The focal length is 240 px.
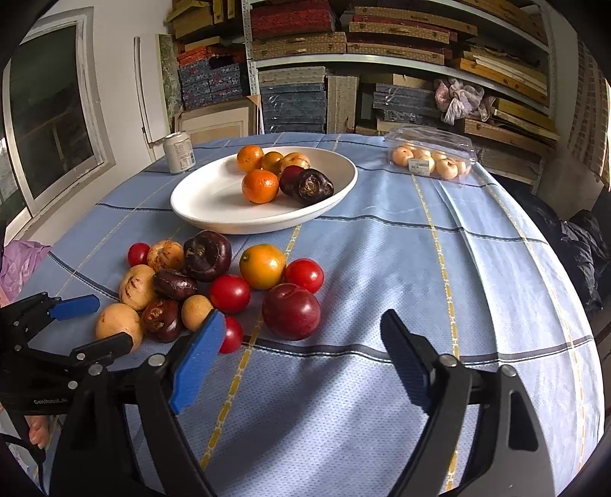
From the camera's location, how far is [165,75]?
3.512 feet

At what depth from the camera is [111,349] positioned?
11.6 centimetres

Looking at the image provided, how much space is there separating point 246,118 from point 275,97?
213mm

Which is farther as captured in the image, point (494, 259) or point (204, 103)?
point (204, 103)

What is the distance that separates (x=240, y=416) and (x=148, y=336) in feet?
0.347

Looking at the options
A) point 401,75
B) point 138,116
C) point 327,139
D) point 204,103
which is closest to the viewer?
point 327,139

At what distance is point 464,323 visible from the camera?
0.152 metres

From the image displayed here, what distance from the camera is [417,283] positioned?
18.9cm

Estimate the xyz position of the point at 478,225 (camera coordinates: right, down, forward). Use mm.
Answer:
(235, -35, 247)

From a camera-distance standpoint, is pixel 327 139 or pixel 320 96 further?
pixel 320 96

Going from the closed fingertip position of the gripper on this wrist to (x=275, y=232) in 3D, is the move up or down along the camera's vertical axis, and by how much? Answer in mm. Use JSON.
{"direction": "up", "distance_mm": 58}

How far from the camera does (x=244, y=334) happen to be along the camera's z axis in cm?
16.6

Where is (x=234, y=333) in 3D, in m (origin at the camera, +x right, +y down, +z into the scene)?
(-0.045, 0.055, 0.147)

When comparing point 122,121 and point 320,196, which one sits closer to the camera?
point 320,196

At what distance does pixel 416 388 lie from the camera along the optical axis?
2.63 inches

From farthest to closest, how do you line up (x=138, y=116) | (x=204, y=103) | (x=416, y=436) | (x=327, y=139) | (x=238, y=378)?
1. (x=204, y=103)
2. (x=138, y=116)
3. (x=327, y=139)
4. (x=238, y=378)
5. (x=416, y=436)

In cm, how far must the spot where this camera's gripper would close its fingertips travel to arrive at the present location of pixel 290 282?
5.1

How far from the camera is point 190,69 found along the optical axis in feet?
3.722

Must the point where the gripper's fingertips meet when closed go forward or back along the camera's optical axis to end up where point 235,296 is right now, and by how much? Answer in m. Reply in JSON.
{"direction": "forward", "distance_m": 0.039}

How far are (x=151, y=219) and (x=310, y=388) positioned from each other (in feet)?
1.086

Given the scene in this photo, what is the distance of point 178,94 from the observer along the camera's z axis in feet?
4.110

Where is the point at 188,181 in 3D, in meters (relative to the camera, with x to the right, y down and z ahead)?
(-0.176, -0.109, 0.324)

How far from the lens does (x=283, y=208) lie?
282 millimetres

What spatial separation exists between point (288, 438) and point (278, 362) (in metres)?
0.055

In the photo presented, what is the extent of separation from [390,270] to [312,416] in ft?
0.466

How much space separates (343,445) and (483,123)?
54.40 inches

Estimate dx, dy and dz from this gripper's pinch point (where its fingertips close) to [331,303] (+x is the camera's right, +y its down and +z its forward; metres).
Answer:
(0.022, 0.004, 0.052)
